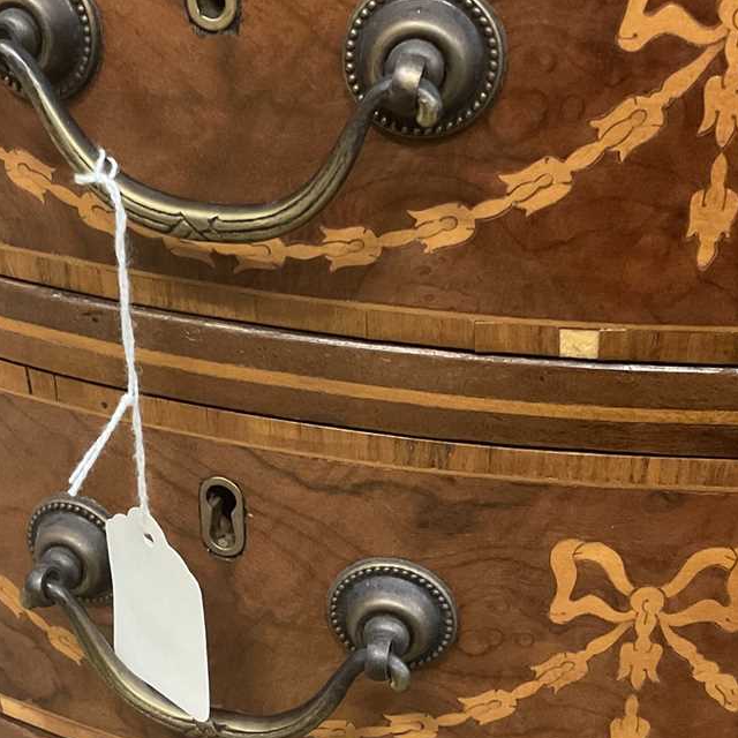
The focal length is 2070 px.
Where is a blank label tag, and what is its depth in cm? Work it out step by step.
Location: (158, 612)
Endpoints: (127, 511), (193, 716)
Size in pixels = sqrt((193 - 127)**2 + (716 - 511)**2) = 215 px
Physical size ~ 6.4 cm
Depth = focal length * physical size / size in pixels = 2070 * 6.4 / 215 = 61.6 cm
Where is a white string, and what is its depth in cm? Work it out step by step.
Location: (128, 339)
Endpoints: (107, 152), (145, 512)
Size in pixels = sqrt((145 - 107)**2 + (512 - 152)**2) = 362 px
Physical size ~ 9.7 cm
Depth = focal length * physical size / size in pixels = 2070 * 9.7 / 362 = 55.5 cm
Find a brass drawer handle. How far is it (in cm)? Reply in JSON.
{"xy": [384, 66], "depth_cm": 51.4}
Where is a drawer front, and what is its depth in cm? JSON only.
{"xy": [533, 221], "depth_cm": 53.1}
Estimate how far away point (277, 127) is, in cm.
53.9
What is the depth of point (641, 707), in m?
0.590
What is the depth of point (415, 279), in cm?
54.7
